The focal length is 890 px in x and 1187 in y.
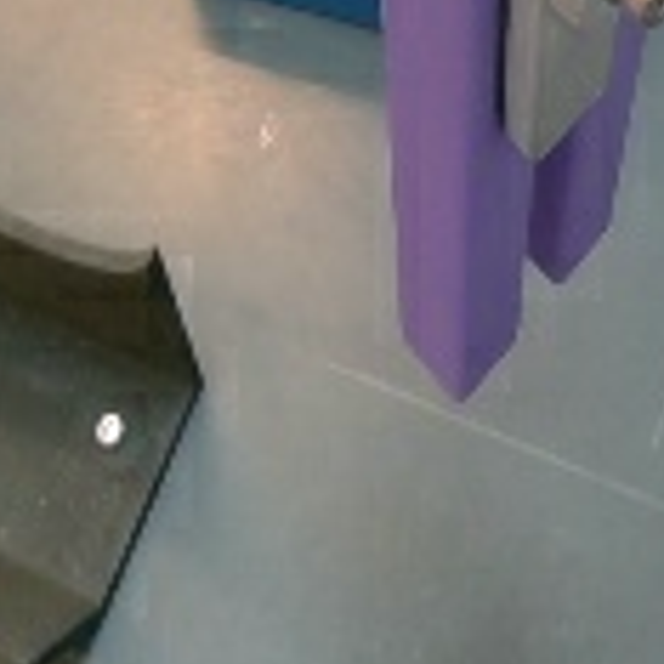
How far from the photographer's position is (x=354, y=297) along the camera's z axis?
0.390m

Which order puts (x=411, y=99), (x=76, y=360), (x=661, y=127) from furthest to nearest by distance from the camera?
(x=661, y=127), (x=76, y=360), (x=411, y=99)

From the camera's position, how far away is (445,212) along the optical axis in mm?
162

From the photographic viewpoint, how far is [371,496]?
0.355 m

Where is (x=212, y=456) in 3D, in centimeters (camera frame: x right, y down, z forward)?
(-4.6, 3.7, 36.9)

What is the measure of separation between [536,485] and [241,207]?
0.540 feet

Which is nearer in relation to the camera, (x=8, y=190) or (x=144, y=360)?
(x=144, y=360)

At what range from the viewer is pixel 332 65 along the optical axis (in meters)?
0.443

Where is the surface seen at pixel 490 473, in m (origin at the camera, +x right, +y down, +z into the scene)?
(0.064, 0.042, 0.352)

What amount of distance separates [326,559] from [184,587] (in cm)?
5.3

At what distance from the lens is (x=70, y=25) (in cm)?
47.1

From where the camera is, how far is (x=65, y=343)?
0.386m

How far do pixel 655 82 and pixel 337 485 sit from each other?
0.217 meters

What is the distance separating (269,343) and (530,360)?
111 mm

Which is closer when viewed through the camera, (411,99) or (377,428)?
(411,99)

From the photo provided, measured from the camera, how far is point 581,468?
1.145 feet

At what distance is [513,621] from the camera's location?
330 millimetres

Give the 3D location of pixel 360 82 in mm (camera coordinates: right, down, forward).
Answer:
(15, -93, 436)

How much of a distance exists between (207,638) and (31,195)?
18.5 centimetres

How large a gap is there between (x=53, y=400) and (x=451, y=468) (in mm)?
162

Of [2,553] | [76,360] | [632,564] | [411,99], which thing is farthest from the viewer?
[76,360]

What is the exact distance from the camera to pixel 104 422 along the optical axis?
0.365m
